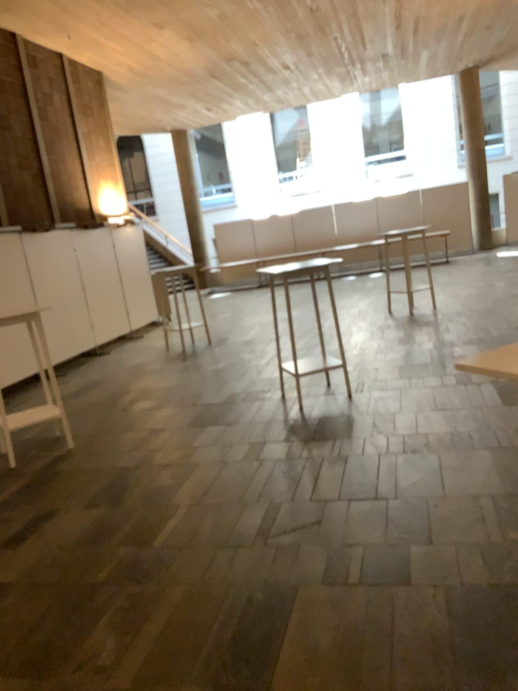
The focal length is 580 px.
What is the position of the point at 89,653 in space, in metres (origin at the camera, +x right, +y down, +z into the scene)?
(-0.67, 1.25, 2.30)

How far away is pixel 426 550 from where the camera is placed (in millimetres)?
2633

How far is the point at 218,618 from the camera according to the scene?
2377mm

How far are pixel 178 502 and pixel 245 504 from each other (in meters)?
0.44

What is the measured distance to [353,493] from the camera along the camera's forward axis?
330cm

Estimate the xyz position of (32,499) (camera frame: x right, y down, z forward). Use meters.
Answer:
(-1.51, 1.08, 3.89)

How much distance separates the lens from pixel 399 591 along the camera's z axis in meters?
2.37

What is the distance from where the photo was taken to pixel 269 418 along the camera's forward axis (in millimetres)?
4785

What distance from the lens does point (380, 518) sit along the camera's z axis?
2.98 meters

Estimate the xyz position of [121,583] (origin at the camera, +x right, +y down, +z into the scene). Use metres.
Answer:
(-0.65, 1.16, 2.76)

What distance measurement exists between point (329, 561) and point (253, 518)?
0.63 meters

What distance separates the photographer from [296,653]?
6.95 ft

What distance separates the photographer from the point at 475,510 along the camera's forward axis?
2920mm

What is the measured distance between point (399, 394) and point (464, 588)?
8.41 feet

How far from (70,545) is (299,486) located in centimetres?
135

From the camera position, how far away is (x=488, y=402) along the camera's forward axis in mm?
4395
